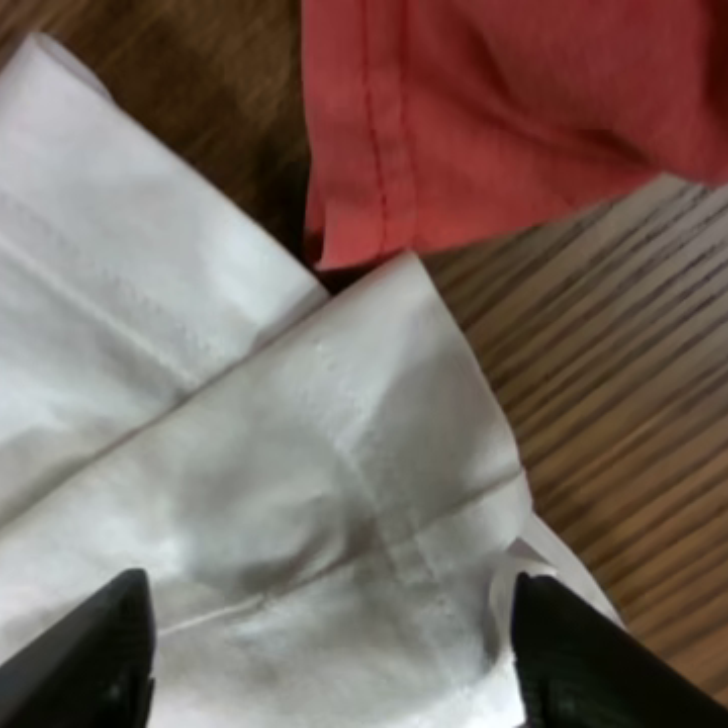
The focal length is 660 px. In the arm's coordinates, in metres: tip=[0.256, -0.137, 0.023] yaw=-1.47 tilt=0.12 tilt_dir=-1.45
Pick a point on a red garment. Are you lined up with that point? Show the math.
Red garment: at (500, 110)
Where the gripper would land: (333, 515)
Error right in the image ≈ 0.023 m
Error up in the image ≈ 0.065 m
Image right, in the arm's axes = (cos(yaw), sin(yaw)) = (cos(-1.47), sin(-1.47)) = (0.101, -0.995)
Image up, in the arm's axes = (-sin(yaw), cos(yaw)) = (0.995, 0.101)
Move = error right × image right + error up × image up = 0.023 × (0.101, -0.995) + 0.065 × (0.995, 0.101) = (0.067, -0.016) m
New position = tip + move = (0.256, -0.137) + (0.067, -0.016) = (0.323, -0.153) m
Length of the move = √(0.067² + (-0.016)²) = 0.069 m
Lined up (within 0.02 m)? 0.069 ≥ 0.02, so no
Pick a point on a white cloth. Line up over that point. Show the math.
White cloth: at (85, 397)
Where the gripper would land: (333, 515)
Error right in the image ≈ -0.040 m
Error up in the image ≈ 0.021 m
Image right, in the arm's axes = (cos(yaw), sin(yaw)) = (cos(-1.47), sin(-1.47)) = (0.101, -0.995)
Image up, in the arm's axes = (-sin(yaw), cos(yaw)) = (0.995, 0.101)
Move = error right × image right + error up × image up = -0.040 × (0.101, -0.995) + 0.021 × (0.995, 0.101) = (0.017, 0.042) m
New position = tip + move = (0.256, -0.137) + (0.017, 0.042) = (0.273, -0.095) m
Length of the move = √(0.017² + 0.042²) = 0.045 m
Lined up before the move (within 0.02 m)? 0.045 ≥ 0.02, so no
